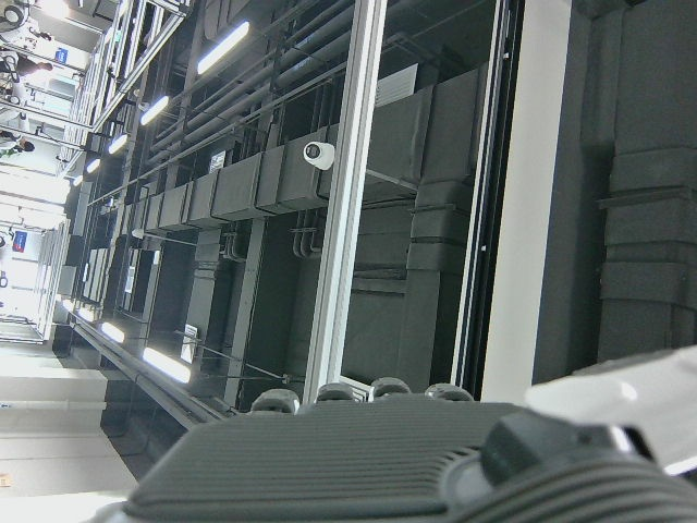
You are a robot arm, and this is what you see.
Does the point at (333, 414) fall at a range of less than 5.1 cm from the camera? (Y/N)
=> N.
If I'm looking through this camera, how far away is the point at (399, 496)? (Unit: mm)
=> Maybe 86 mm.
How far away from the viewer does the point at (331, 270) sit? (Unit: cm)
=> 109.3 cm from the camera.
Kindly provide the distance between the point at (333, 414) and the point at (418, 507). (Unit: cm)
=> About 3.6 cm, straight-line.
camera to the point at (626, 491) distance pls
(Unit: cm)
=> About 7.1 cm.
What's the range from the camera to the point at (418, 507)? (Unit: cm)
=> Looks like 8.2 cm.
